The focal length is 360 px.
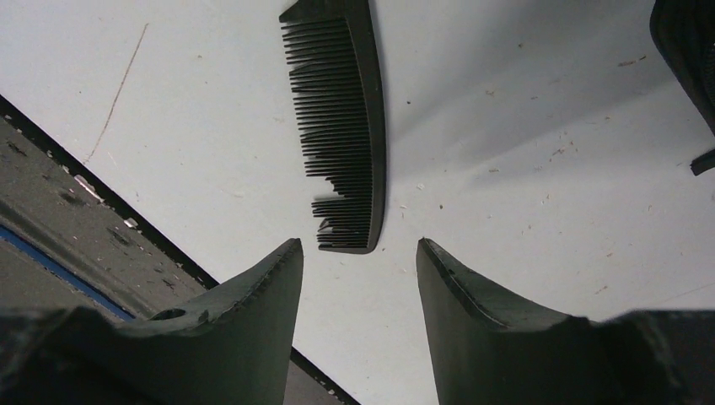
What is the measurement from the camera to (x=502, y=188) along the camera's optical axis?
16.9 cm

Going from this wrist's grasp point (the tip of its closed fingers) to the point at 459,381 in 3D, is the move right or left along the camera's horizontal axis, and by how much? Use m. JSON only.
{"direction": "right", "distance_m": 0.024}

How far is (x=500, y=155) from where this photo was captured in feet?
0.525

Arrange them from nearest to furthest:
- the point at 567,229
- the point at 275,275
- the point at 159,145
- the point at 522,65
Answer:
the point at 275,275 → the point at 522,65 → the point at 159,145 → the point at 567,229

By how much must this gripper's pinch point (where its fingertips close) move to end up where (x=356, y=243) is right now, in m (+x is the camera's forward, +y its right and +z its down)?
(0.038, -0.002, 0.003)

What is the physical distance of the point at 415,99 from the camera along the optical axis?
0.482 feet

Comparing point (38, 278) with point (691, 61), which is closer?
point (691, 61)

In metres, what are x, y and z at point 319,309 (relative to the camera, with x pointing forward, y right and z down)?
(0.218, -0.024, 0.063)

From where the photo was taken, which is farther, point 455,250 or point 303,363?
point 303,363

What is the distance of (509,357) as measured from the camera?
2.25 inches

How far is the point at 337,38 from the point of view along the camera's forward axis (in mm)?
134

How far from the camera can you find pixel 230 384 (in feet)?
0.223

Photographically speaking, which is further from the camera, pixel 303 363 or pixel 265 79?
pixel 303 363

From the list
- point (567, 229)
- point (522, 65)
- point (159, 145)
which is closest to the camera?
point (522, 65)

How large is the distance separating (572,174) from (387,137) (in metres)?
0.087

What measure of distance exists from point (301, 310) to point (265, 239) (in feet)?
0.188

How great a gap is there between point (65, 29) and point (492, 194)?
18.7 cm

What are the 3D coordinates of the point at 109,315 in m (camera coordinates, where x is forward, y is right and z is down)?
(0.214, -0.150, 0.067)

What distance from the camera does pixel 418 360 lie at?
24.6 centimetres

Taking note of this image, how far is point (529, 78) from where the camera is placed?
14.2 centimetres

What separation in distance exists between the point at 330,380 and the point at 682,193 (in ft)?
0.776

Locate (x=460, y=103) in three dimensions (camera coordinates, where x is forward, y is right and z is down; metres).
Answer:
(0.148, 0.041, -0.041)

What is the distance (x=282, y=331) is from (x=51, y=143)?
141mm

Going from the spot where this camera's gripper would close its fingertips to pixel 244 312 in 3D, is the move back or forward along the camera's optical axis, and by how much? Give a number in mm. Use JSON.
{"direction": "back", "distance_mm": 74}

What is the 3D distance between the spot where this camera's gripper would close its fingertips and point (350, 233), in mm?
34

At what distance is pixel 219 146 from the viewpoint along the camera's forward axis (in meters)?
0.160

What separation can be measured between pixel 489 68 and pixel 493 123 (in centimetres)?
2.3
